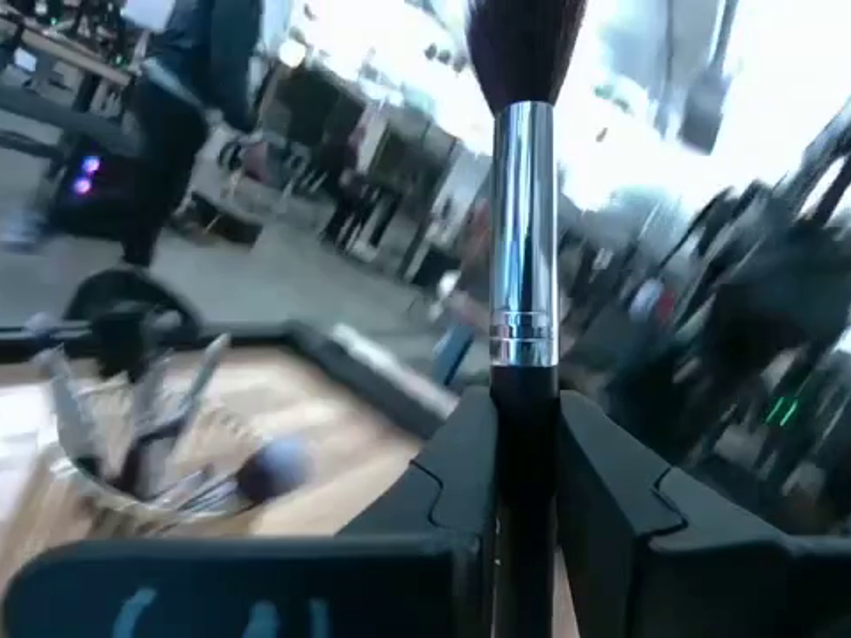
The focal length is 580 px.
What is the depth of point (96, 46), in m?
2.823
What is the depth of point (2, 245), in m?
2.342
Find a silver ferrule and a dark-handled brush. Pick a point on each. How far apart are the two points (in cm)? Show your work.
Silver ferrule: pixel (523, 171), depth ~ 9.4 cm
Dark-handled brush: pixel (520, 29), depth ~ 9.4 cm
Offset in the image plane ~ 2.3 cm
Depth offset = 9.4 - 9.4 = 0.0 cm
Total distance = sqrt(offset in the image plane**2 + depth offset**2) = sqrt(2.3**2 + 0.0**2) = 2.3 cm
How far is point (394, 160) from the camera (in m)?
4.341
